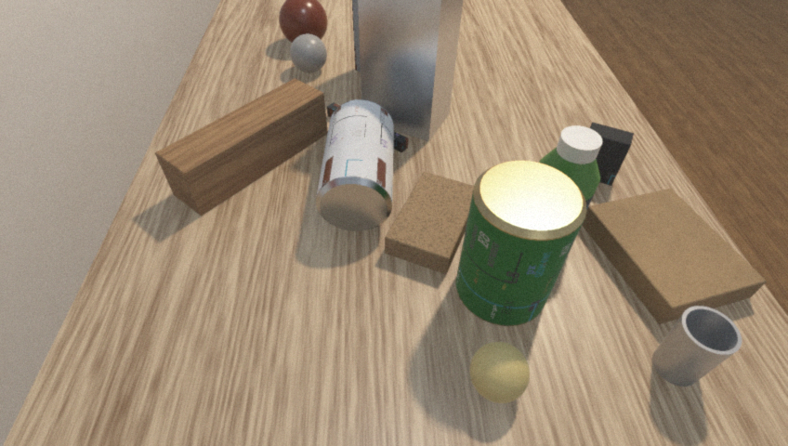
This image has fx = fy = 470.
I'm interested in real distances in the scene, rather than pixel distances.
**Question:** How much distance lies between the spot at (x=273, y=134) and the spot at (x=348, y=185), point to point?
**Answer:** About 12.6 cm.

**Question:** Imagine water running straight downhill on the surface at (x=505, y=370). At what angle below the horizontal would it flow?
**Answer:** About 23 degrees.

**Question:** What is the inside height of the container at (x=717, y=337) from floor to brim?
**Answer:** About 4.7 cm.

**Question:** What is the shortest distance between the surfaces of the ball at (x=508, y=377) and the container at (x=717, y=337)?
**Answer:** About 10.0 cm.

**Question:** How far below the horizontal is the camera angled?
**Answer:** About 47 degrees.

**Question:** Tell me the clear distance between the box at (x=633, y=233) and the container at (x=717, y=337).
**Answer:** About 1.7 cm.

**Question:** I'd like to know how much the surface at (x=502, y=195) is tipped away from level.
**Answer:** About 0 degrees.

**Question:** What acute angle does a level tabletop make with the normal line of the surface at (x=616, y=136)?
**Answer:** About 89 degrees.

